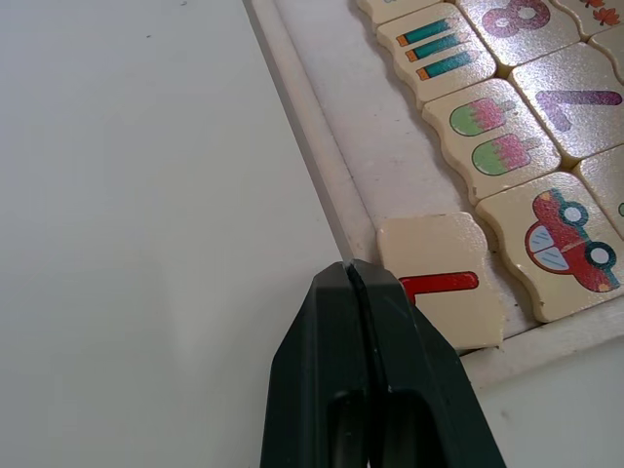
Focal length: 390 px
| the point at (310, 303) depth estimate | 7.8 cm. |
| spatial distance the point at (239, 327) to the puzzle board near (312, 146) | 6.2 cm. |
| distant one of the point at (277, 369), the point at (193, 378) | The point at (193, 378). |
| distance from the point at (241, 182) to the point at (555, 321) | 10.0 cm. |
